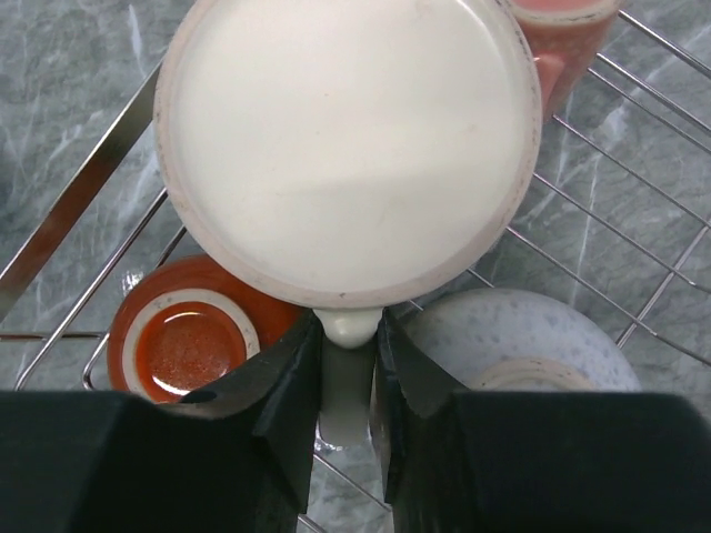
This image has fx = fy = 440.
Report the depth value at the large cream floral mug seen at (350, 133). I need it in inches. Close to 4.4 inches.
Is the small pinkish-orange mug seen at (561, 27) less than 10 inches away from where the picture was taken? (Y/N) Y
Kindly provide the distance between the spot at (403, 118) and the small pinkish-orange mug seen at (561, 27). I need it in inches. Somewhere around 2.6 inches.
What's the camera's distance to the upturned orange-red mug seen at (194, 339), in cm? 16.1 centimetres, roughly.
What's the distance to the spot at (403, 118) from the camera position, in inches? Around 4.4 inches.
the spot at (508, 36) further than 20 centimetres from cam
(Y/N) N
